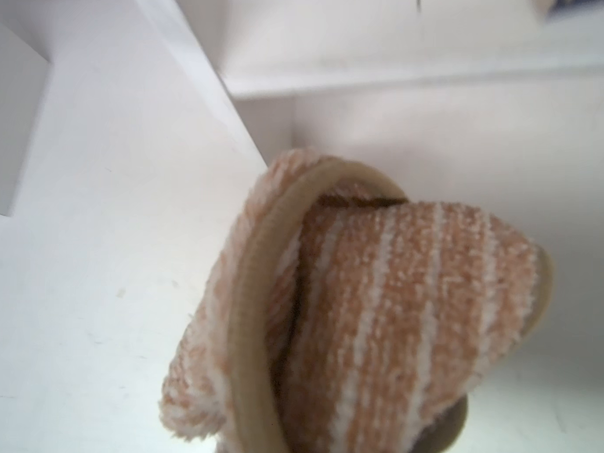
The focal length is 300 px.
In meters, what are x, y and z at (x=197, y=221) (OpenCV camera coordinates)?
(-0.081, -0.003, 0.234)

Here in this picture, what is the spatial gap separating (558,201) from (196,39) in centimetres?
23.4

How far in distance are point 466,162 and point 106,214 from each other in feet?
0.93

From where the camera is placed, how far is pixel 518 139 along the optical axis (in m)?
0.21

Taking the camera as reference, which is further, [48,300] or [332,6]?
[48,300]

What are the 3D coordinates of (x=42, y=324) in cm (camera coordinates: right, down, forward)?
(-19.7, 7.0, 22.9)

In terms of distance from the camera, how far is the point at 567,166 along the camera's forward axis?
0.20m

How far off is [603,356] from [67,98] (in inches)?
18.02

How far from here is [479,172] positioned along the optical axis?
0.688 ft

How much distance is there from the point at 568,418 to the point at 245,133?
231 millimetres

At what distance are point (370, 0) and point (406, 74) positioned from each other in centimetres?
2.9

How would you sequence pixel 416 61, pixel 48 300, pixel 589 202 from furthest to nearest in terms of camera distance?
pixel 48 300 → pixel 589 202 → pixel 416 61

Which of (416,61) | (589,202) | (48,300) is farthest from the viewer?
(48,300)

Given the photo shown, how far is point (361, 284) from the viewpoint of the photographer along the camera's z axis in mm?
67

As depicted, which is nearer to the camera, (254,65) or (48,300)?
(254,65)

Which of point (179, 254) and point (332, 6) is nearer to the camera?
point (332, 6)

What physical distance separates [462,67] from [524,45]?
0.78 inches

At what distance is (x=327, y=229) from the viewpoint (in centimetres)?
7.5

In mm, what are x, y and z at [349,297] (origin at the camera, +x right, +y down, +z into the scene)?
(11, 15, 67)

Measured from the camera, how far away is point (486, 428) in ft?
0.55

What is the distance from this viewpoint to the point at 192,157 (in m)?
0.25

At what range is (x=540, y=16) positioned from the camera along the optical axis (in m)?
0.10

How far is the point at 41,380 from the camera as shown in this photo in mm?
217
